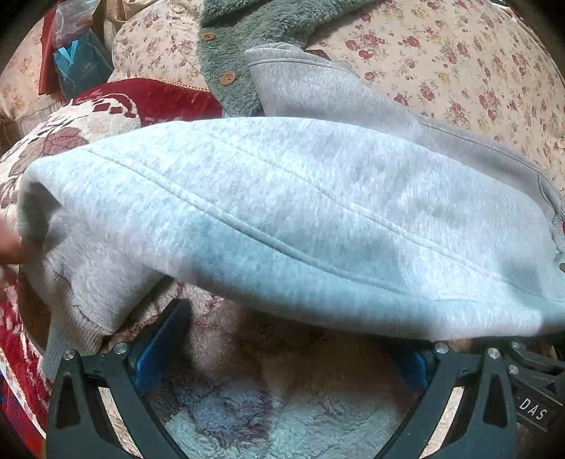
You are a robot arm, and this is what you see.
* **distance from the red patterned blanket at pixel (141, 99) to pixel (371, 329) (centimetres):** 44
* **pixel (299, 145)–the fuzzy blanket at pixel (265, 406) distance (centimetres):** 13
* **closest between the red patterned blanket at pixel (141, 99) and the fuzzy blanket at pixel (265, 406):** fuzzy blanket
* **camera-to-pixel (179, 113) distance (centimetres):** 29
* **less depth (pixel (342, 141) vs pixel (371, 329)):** pixel (371, 329)
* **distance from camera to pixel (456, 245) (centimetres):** 11
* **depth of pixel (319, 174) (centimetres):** 11
